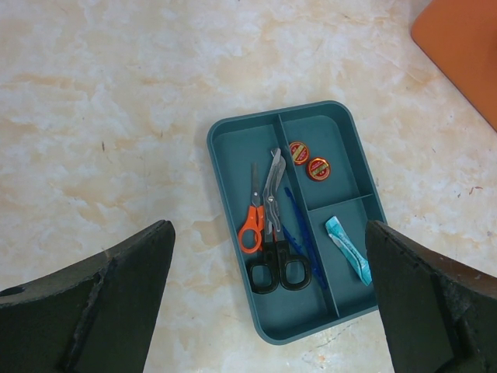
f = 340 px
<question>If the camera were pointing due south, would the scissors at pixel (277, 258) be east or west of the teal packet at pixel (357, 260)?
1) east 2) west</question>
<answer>1</answer>
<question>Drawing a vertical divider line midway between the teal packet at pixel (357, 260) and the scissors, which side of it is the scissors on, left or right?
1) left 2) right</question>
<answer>1</answer>
